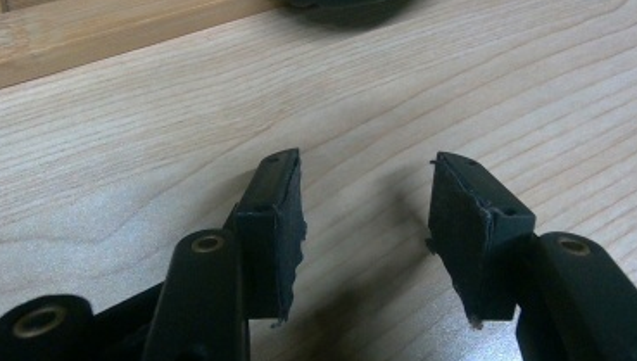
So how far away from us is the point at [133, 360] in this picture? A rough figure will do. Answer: About 6 cm.
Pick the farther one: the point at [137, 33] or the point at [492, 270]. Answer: That would be the point at [137, 33].
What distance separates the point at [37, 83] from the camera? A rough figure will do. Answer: 12 cm or so.
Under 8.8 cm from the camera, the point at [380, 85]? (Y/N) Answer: N
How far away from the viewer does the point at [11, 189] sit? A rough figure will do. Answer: 11 cm from the camera.
